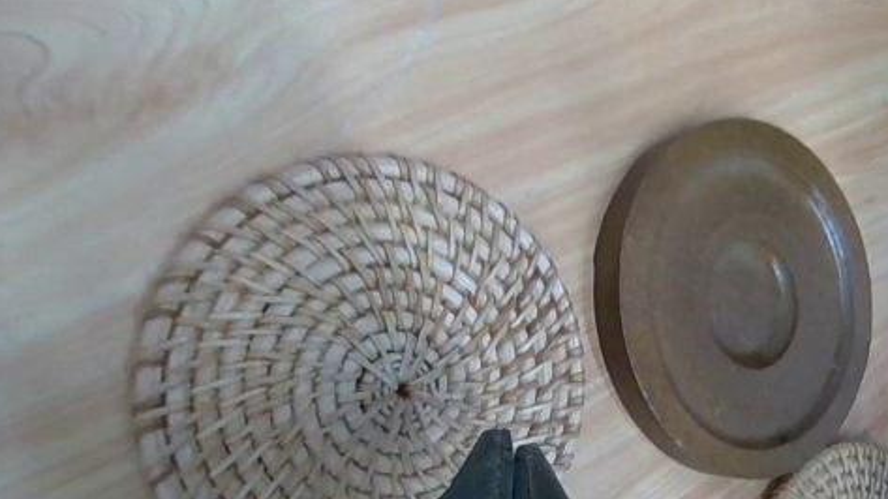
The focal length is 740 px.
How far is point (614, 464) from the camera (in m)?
0.206
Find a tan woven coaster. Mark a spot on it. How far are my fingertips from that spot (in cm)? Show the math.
Where the fingertips would meet: at (510, 450), depth ≈ 14.9 cm
Tan woven coaster: at (359, 316), depth ≈ 16.8 cm
Ahead = object depth − fingertip depth = 16.8 − 14.9 = 1.9 cm
Right of the fingertips ≈ -3.5 cm
Down from the fingertips ≈ -2.8 cm
Straight-line distance = √(ahead² + right² + down²) = √(1.9² + (-3.5)² + (-2.8)²) = 4.9 cm
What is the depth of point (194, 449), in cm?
15.1
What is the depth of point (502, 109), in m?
0.190
